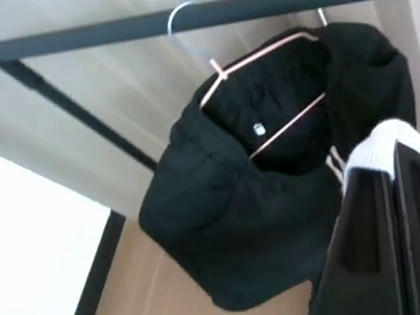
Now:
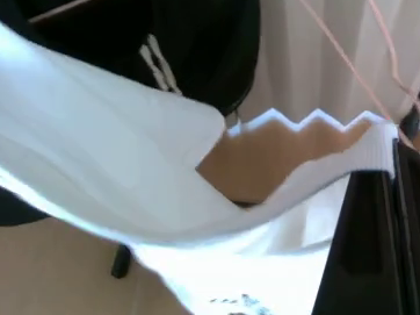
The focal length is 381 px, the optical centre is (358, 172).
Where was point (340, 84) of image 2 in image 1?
out of view
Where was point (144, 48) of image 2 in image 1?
[328, 157]
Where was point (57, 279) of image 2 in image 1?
out of view
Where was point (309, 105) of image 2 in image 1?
out of view
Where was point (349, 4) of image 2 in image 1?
out of view
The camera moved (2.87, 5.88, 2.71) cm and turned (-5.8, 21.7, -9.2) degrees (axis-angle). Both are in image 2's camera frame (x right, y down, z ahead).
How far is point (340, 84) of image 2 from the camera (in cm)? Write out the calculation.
Match in image 1: out of view, so can't triangulate
Depth ≈ 130.5 cm
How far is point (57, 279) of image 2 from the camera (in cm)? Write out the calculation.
Match in image 1: out of view, so can't triangulate
Depth ≈ 120.4 cm
